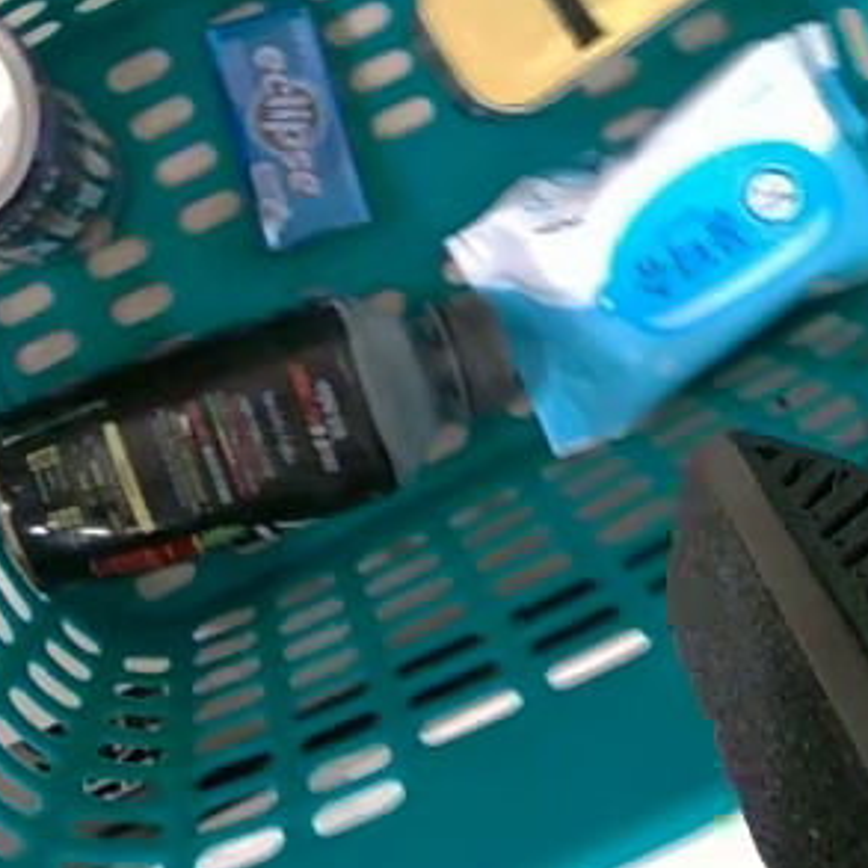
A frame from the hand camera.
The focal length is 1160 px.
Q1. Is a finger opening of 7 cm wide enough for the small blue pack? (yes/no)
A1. yes

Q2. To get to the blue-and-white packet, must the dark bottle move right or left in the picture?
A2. right

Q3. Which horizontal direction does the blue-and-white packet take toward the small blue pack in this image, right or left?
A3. left

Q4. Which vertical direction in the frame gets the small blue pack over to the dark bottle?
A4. down

